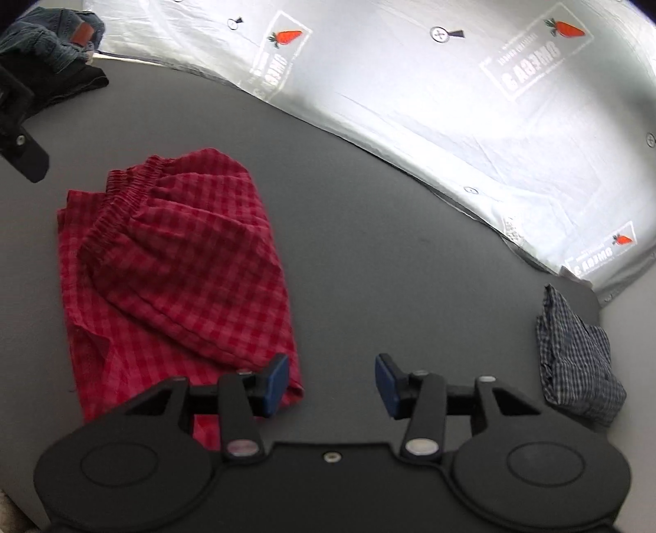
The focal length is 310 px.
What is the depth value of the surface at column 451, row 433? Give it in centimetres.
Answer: 23.6
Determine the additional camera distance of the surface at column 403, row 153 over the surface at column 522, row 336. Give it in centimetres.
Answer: 13.6
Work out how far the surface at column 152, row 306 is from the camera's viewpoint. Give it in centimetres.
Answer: 20.7
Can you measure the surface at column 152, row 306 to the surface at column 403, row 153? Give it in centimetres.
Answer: 50.2
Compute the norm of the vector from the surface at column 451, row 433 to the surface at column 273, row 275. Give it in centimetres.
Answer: 21.4
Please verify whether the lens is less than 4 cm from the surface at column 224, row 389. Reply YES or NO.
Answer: NO
